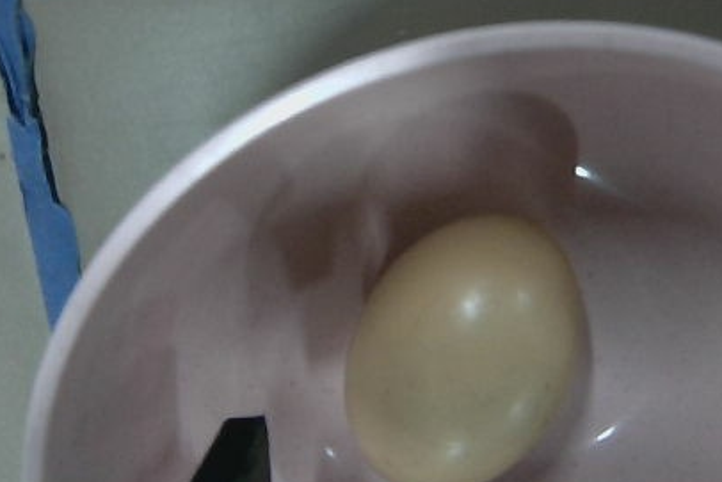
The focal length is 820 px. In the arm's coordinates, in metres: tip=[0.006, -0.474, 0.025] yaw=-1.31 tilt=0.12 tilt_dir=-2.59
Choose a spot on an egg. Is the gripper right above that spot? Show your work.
Egg: pixel (470, 349)
Where the gripper would land: (515, 435)
Error right in the picture ≈ -0.009 m
Error up in the picture ≈ 0.023 m
Picture right, in the arm's axes = (cos(yaw), sin(yaw)) = (cos(-1.31), sin(-1.31)) = (0.258, -0.966)
Picture up, in the arm's axes = (-sin(yaw), cos(yaw)) = (0.966, 0.258)
Move = error right × picture right + error up × picture up = -0.009 × (0.258, -0.966) + 0.023 × (0.966, 0.258) = (0.020, 0.015) m
Target = tip + move = (0.006, -0.474) + (0.020, 0.015) = (0.026, -0.459) m
Length of the move = √(0.020² + 0.015²) = 0.025 m
Lined up (within 0.02 m)? 0.025 ≥ 0.02, so no
